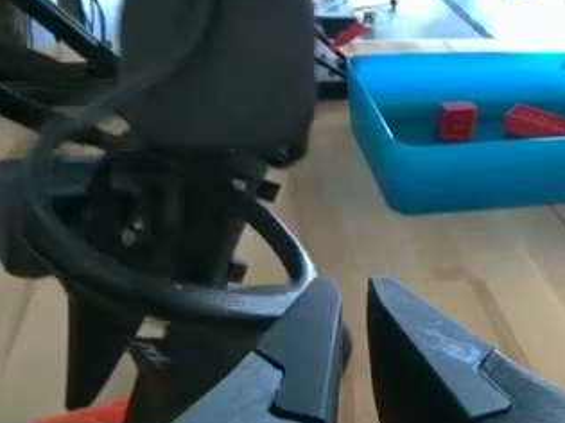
(1) Which is farther from the spot the photo was taken from, the point at (363,253) or the point at (110,244)?
Solution: the point at (363,253)
(2) Which is farther from the spot the photo was taken from, the point at (0,203) or the point at (108,411)?
Solution: the point at (108,411)
(3) Which is farther from the spot the photo was taken from, the point at (117,185) or the point at (555,339)?
Solution: the point at (555,339)
(4) Any idea how far the point at (544,113) is from the point at (555,339)? Roughly is fine.
Solution: around 28 centimetres
